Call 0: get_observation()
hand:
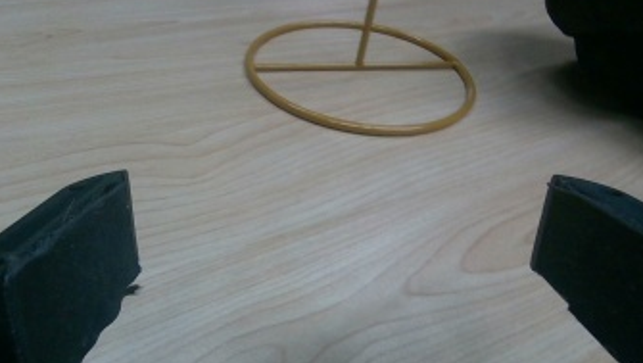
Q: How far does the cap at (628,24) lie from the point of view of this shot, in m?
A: 0.249 m
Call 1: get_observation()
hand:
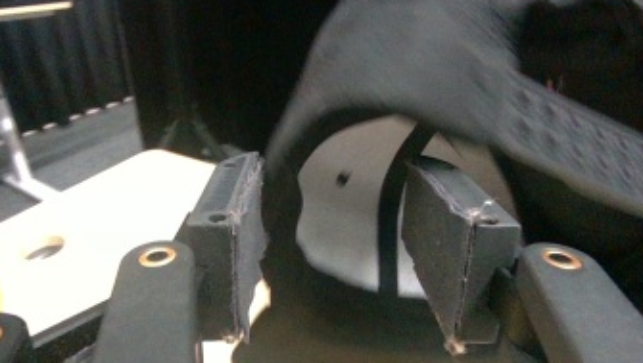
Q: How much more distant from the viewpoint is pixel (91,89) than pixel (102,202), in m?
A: 1.714 m
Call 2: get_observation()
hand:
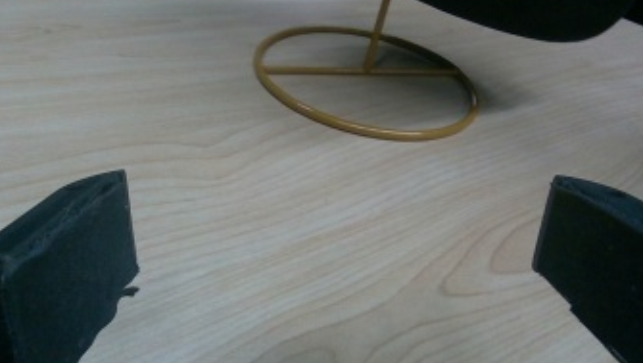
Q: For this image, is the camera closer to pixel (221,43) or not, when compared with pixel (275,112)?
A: no
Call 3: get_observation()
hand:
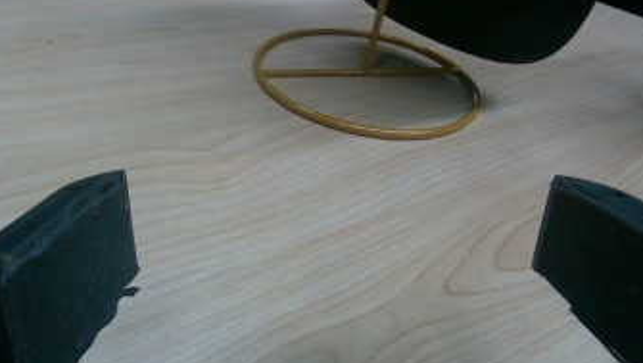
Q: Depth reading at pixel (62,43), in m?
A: 0.278 m
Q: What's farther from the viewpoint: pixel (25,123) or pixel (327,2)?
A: pixel (327,2)
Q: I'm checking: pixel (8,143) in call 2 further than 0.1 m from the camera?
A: yes
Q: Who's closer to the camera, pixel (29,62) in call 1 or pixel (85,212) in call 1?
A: pixel (85,212) in call 1
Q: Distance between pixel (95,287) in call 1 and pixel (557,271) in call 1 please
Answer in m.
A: 0.434 m
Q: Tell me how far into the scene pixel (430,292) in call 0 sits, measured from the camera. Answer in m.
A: 0.166 m
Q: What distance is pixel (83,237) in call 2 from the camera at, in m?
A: 0.070 m
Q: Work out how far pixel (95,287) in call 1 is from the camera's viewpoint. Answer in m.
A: 0.401 m
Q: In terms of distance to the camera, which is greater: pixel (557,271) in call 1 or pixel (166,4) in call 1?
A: pixel (166,4) in call 1
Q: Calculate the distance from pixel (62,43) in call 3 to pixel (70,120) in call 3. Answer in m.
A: 0.103 m
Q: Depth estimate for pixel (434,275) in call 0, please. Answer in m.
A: 0.172 m
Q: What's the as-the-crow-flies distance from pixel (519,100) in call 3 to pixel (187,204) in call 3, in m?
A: 0.249 m
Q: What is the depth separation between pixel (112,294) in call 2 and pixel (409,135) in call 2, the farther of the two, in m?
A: 0.164 m
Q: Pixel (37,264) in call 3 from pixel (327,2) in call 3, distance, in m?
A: 0.415 m
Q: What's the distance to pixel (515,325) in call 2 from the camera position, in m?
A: 0.162 m
